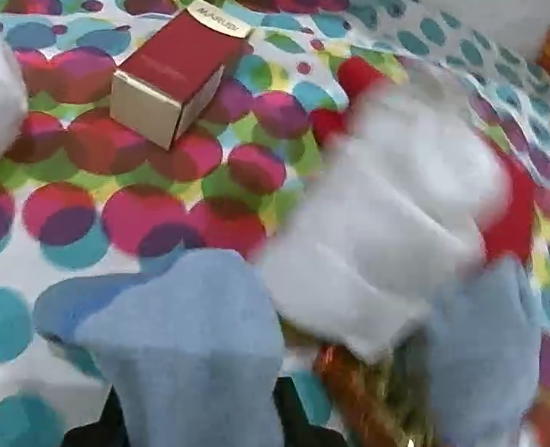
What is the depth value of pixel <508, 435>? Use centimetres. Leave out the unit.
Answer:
13.9
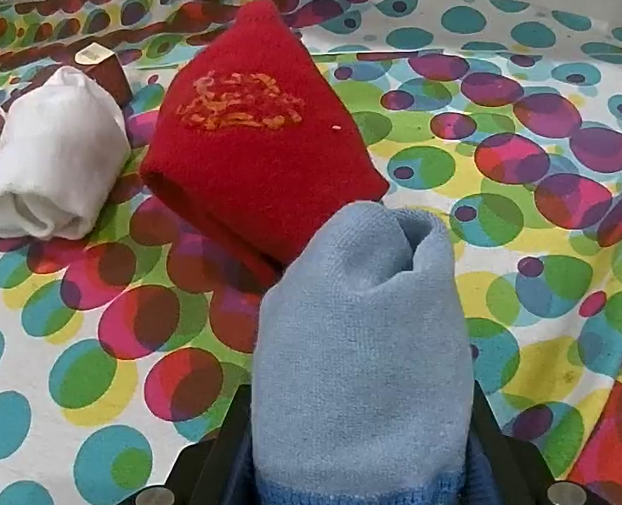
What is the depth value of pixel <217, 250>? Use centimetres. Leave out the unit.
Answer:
17.1
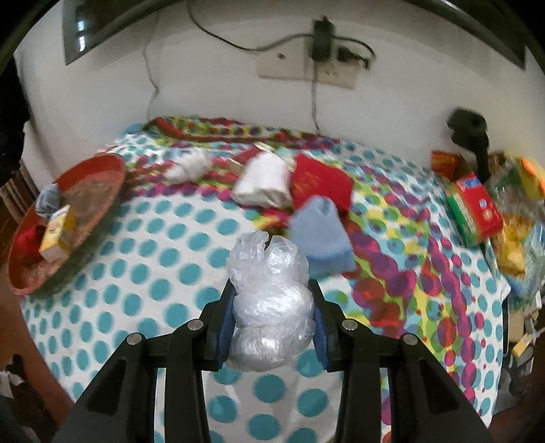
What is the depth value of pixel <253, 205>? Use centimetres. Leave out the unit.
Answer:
25.1
